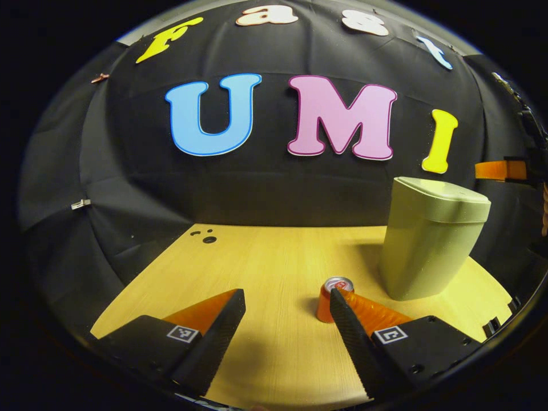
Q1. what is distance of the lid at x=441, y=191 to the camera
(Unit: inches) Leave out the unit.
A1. 8.0

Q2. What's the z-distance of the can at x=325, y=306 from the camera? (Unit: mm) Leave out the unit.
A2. 269

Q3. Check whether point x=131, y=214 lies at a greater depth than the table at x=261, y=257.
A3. yes

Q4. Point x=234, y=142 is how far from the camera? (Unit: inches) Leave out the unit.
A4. 21.8

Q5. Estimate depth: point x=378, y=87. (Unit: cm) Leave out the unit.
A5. 39.6

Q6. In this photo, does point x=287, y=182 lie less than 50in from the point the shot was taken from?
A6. yes

